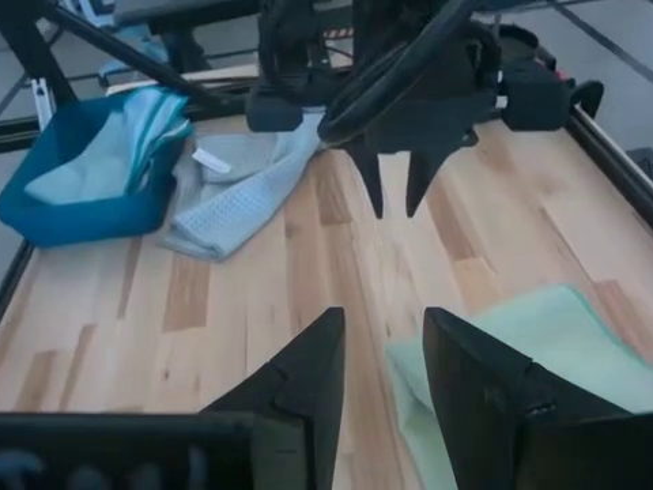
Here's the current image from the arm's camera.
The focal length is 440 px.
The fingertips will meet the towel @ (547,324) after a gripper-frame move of 18.1 centimetres right, 15.5 centimetres down and 26.2 centimetres forward.
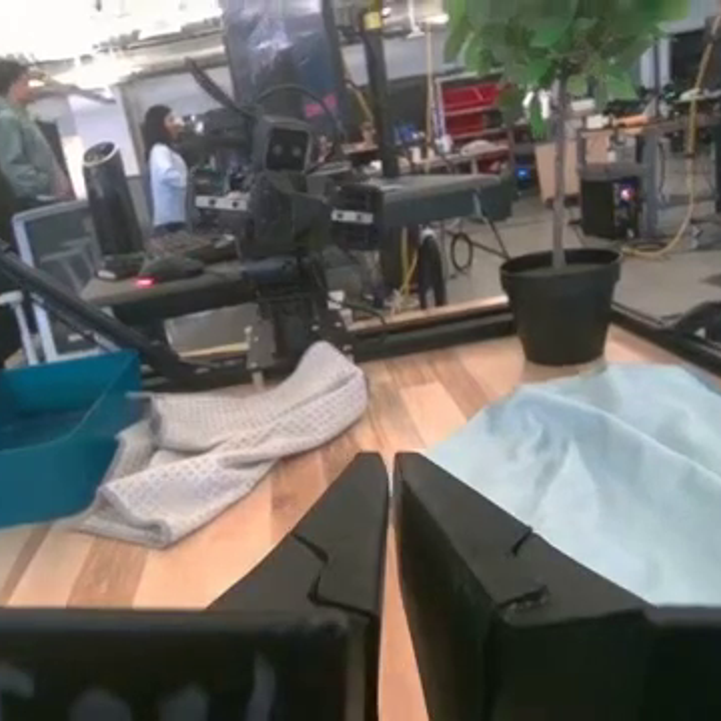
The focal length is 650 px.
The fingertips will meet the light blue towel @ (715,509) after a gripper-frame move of 21.2 centimetres right, 15.0 centimetres down and 22.0 centimetres forward.
